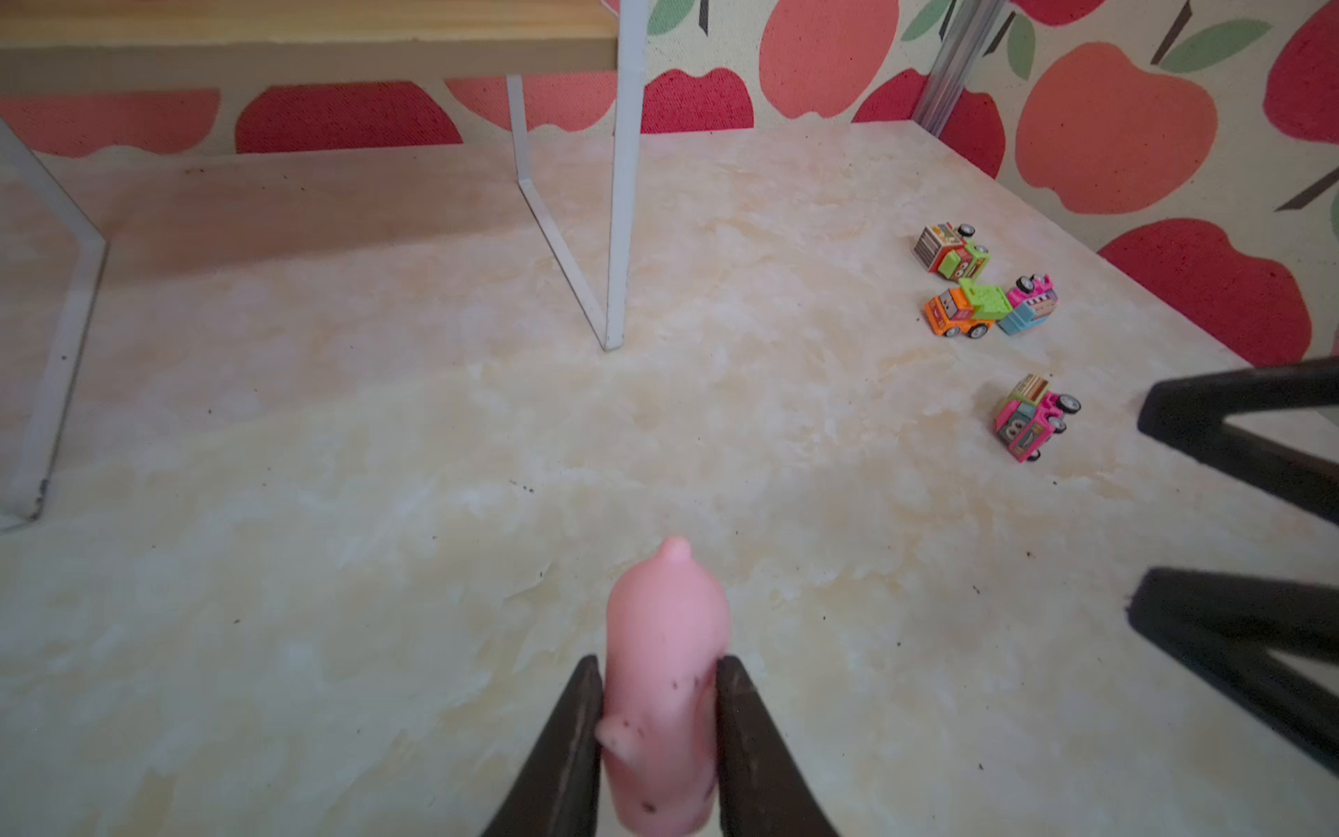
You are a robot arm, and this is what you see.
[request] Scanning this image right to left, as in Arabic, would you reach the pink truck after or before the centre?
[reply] before
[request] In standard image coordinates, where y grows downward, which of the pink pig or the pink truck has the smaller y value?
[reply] the pink truck
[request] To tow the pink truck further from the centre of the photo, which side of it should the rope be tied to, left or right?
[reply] right
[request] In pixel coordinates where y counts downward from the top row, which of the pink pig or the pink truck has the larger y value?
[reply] the pink pig
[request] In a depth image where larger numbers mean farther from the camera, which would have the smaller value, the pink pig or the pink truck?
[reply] the pink pig
